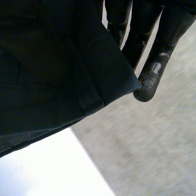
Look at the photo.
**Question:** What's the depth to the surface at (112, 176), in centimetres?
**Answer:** It's 72.0 cm away.

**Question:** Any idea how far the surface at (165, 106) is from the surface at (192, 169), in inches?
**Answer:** Straight line: 10.2 in.

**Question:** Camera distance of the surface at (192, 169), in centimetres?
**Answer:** I'd estimate 62.2 cm.

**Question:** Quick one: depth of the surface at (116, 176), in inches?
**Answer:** Somewhere near 28.1 in.

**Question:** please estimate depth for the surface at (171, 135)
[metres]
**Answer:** The depth is 0.641 m.

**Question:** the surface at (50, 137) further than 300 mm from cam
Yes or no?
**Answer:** yes

